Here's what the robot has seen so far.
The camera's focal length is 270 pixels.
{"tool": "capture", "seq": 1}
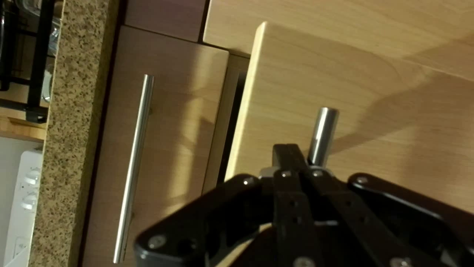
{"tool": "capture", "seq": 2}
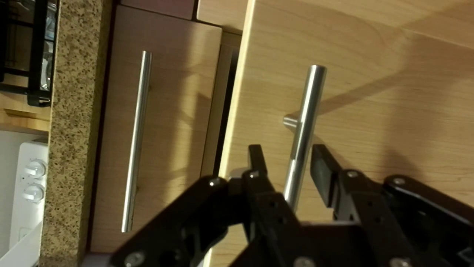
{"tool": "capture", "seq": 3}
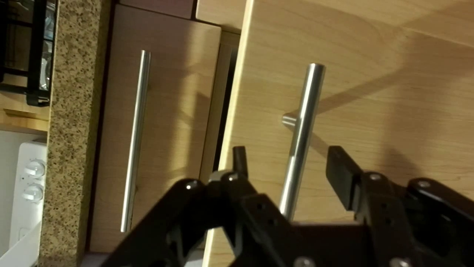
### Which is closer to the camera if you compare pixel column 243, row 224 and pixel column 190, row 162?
pixel column 243, row 224

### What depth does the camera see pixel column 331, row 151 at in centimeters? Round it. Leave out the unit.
16

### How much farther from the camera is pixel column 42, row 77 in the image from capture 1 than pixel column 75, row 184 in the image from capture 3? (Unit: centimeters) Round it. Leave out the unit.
7

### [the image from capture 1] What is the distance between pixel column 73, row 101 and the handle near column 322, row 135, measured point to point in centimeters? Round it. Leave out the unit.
24

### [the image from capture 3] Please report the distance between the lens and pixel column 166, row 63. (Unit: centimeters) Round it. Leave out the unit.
32

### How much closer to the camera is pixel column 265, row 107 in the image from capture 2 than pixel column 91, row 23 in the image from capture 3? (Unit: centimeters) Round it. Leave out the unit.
7

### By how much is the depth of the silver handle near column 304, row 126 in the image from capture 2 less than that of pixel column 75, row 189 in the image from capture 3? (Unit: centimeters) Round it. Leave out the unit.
11

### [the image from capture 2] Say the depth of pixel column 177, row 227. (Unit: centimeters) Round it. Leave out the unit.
9

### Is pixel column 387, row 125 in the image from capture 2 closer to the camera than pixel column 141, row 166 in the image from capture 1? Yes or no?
yes

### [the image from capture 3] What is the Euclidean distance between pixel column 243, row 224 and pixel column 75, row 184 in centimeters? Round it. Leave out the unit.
27

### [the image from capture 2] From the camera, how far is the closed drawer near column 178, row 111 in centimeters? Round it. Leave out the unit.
34

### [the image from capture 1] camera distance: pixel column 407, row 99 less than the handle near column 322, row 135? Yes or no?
no

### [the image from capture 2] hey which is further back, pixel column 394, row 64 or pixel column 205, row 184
pixel column 394, row 64

